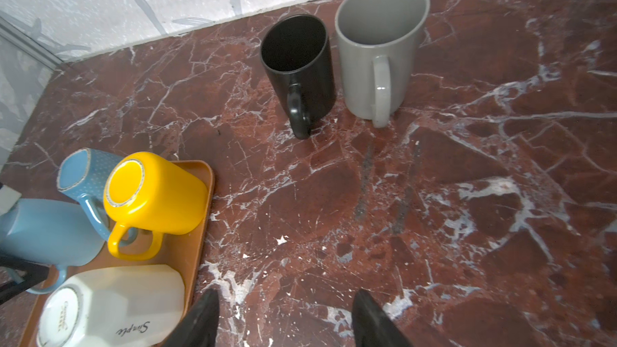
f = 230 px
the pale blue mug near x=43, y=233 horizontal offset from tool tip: 30.4 cm to the left
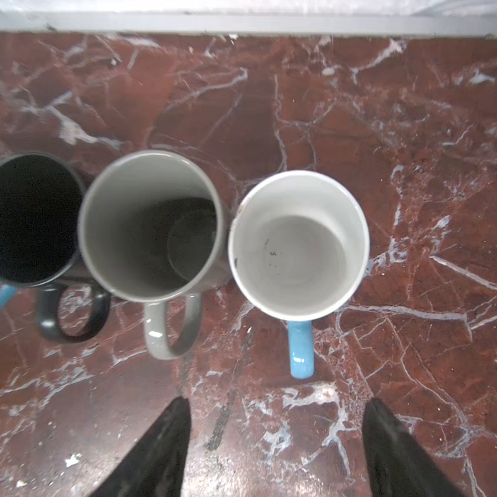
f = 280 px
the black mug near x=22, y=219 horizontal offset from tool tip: 18.2 cm to the left
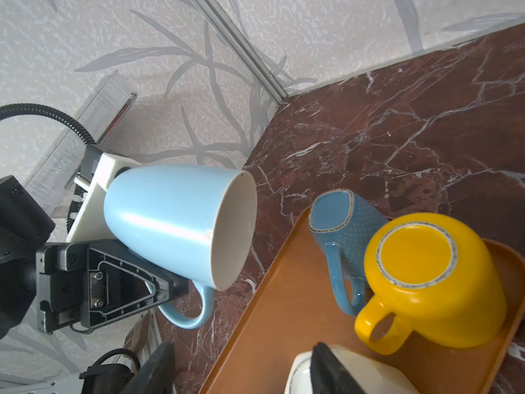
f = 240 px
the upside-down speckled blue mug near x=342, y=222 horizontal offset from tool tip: 10.4 cm to the right
